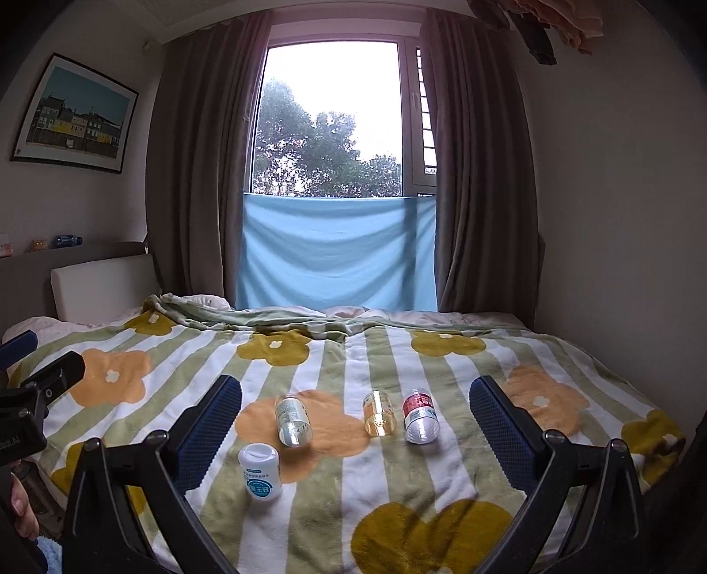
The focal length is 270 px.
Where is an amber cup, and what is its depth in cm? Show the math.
Location: (377, 413)
Edges: (363, 416), (393, 411)
Apparent size = sqrt((393 - 363)^2 + (416 - 411)^2) = 30 px
True size: about 5.6 cm
Distance = focal length * true size / apparent size = 270 * 5.6 / 30 = 50.4 cm
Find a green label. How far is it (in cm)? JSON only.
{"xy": [292, 419], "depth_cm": 43.8}
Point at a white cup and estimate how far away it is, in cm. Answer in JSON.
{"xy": [260, 473], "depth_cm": 30.4}
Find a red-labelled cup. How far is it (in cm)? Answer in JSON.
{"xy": [420, 415], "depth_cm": 44.1}
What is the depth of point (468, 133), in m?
1.054
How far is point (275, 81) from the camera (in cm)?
117.6
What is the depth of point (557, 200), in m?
0.956
